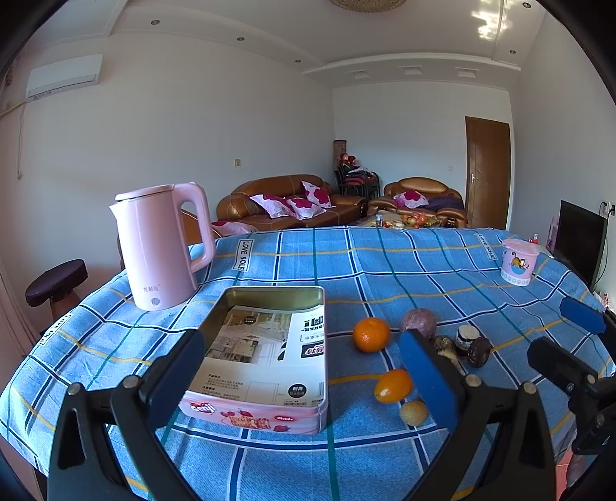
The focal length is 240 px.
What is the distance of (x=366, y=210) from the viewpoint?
141.32 inches

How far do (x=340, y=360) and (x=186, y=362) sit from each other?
213 mm

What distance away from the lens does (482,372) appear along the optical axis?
0.200m

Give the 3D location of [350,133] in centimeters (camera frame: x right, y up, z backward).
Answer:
(98.5, 257.8, -410.6)

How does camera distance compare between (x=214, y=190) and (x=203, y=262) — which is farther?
(x=214, y=190)

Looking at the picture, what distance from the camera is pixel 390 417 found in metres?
0.178

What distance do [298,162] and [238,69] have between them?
178.3cm

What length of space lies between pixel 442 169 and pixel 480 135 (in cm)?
106.3

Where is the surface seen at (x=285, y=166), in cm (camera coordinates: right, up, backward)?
(-23.4, 146.6, -335.0)

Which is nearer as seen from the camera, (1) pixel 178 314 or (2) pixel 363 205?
(1) pixel 178 314

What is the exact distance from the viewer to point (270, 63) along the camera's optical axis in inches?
101.17

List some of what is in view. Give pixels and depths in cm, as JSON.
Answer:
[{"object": "printed leaflet", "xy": [262, 347], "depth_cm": 28.9}, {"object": "counter", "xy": [385, 270], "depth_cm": 44.9}]

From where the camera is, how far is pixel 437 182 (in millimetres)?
3310

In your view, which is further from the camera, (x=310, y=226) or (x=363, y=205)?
(x=363, y=205)

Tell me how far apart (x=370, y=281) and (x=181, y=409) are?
14.21 inches

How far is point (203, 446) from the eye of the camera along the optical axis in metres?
0.152

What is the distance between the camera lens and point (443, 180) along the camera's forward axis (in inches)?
136.11

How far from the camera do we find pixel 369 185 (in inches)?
152.89
